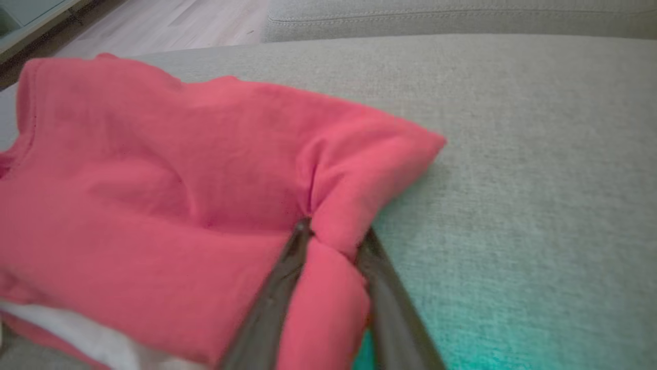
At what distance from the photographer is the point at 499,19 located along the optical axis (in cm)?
29.1

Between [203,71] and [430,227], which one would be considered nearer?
[430,227]

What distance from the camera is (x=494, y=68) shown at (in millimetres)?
143

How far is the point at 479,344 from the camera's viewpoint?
73mm

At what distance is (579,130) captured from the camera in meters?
0.108

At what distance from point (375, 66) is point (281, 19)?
0.278 meters

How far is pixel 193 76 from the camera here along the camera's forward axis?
7.82 inches

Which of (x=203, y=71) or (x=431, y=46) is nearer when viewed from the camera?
(x=431, y=46)

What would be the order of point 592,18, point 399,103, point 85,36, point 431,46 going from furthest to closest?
point 85,36 → point 592,18 → point 431,46 → point 399,103

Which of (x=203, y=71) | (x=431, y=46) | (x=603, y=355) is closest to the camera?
(x=603, y=355)

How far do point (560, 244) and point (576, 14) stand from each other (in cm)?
36.6

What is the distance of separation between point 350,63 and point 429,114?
0.249 ft

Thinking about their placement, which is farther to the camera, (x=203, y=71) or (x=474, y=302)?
(x=203, y=71)

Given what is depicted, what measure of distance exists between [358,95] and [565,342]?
0.138 meters

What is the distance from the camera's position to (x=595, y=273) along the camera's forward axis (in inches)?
3.04

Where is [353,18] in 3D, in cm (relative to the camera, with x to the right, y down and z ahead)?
(3.2, -24.5, 32.6)

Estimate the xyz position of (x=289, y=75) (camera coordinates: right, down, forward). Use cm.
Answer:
(-2.8, -9.1, 17.6)

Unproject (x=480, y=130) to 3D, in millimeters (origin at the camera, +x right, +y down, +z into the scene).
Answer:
(70, -34, 115)

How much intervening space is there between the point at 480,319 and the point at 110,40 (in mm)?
2040

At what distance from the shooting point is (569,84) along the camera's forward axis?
5.04 inches

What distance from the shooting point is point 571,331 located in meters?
0.071

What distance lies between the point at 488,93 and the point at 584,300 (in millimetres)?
104

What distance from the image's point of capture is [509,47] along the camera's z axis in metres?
0.156
